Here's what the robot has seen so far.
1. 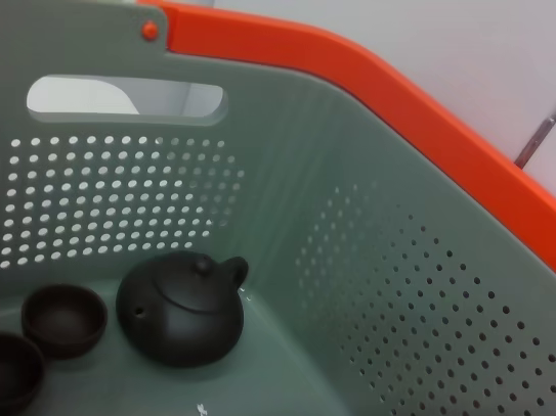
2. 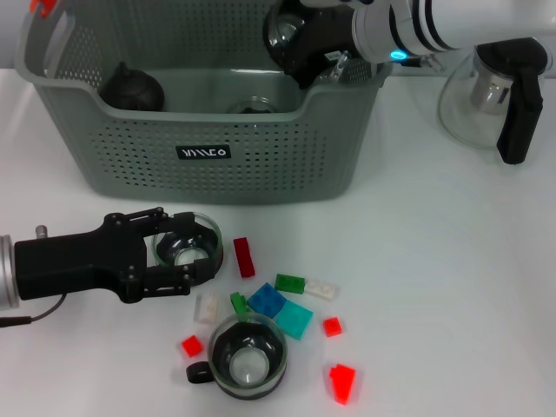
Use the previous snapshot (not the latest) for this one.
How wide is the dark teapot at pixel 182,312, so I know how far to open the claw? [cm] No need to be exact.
8 cm
